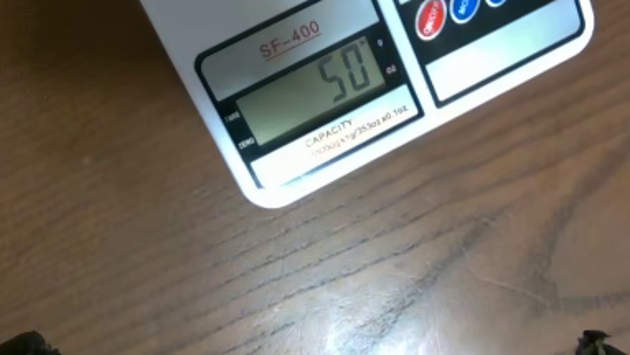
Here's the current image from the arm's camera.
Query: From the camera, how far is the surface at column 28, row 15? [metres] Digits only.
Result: 0.194
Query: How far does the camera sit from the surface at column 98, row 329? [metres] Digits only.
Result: 0.208
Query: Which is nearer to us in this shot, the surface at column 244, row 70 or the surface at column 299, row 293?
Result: surface at column 244, row 70
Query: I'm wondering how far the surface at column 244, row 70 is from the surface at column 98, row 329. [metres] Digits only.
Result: 0.116
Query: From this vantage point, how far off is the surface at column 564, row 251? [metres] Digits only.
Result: 0.231
